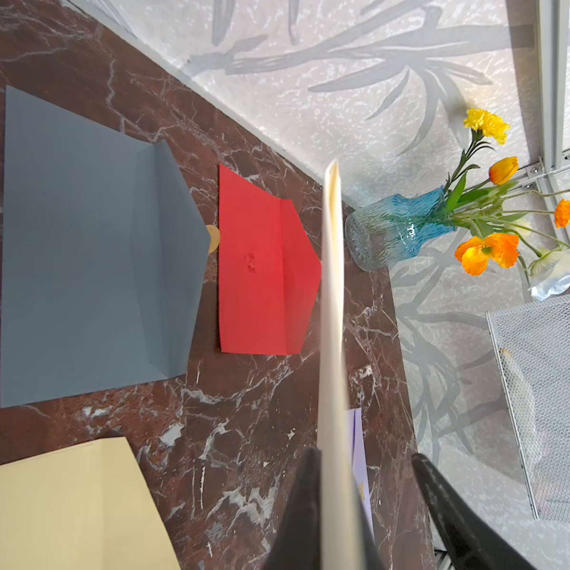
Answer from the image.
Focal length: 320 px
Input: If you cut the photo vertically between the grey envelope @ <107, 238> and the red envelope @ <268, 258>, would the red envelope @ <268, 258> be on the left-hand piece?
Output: no
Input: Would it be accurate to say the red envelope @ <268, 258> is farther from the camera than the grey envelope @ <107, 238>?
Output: yes
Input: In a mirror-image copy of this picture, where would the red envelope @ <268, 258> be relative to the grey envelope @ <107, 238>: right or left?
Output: left
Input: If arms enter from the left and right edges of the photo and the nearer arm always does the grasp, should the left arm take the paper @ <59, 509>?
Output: yes
